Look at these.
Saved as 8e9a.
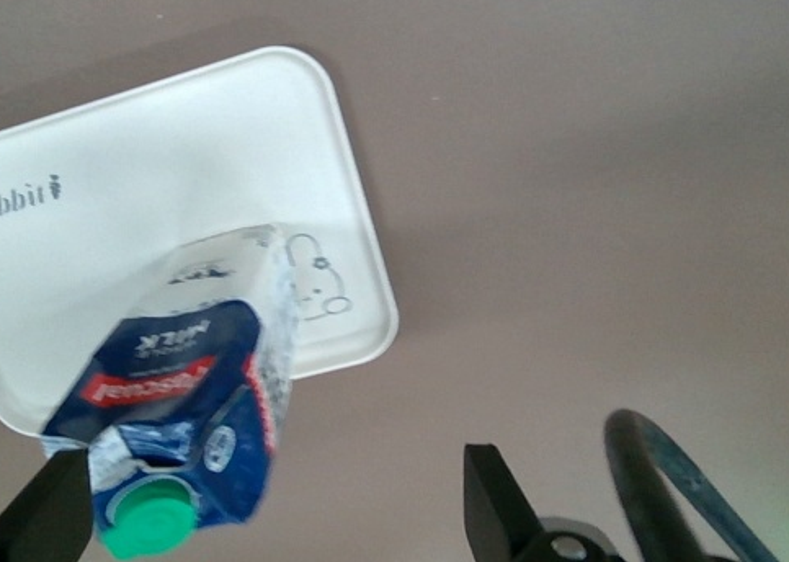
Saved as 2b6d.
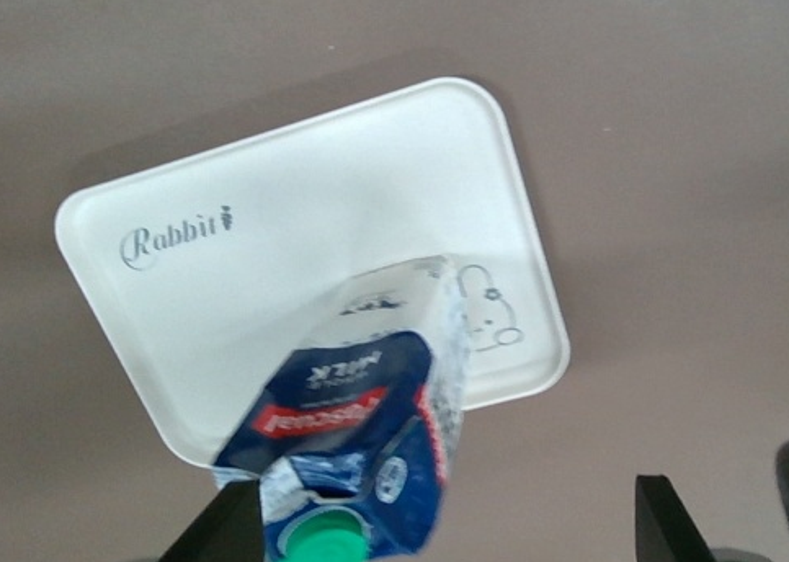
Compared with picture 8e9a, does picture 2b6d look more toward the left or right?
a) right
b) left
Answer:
b)
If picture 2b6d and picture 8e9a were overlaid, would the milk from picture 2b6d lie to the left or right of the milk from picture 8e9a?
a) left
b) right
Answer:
b)
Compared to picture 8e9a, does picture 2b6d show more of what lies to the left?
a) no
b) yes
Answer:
b)
